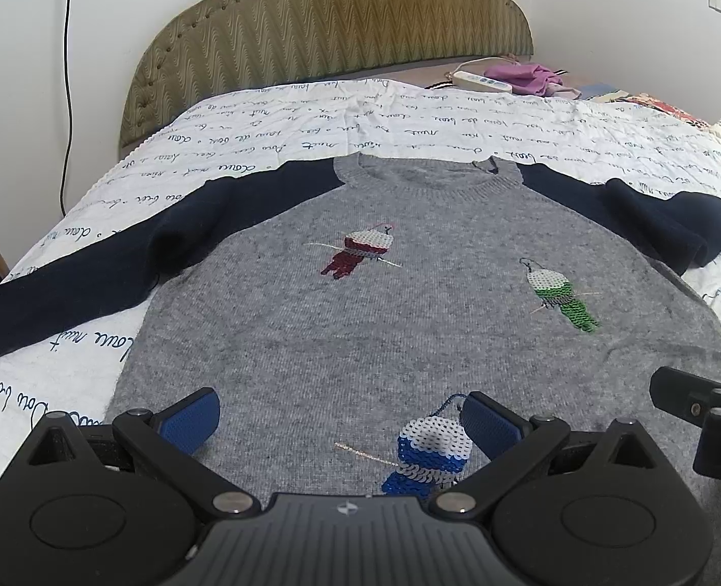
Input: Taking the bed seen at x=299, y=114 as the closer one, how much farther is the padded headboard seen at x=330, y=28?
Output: 379 millimeters
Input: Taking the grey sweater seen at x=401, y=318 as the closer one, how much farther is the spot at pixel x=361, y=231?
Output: 77 millimeters
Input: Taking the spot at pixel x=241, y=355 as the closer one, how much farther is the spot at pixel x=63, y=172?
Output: 471 millimeters
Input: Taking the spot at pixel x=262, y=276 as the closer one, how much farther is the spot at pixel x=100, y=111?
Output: 424 millimeters
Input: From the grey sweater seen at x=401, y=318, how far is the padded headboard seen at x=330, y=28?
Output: 1113 millimeters
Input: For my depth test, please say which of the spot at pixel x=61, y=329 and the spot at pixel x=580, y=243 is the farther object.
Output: the spot at pixel x=580, y=243
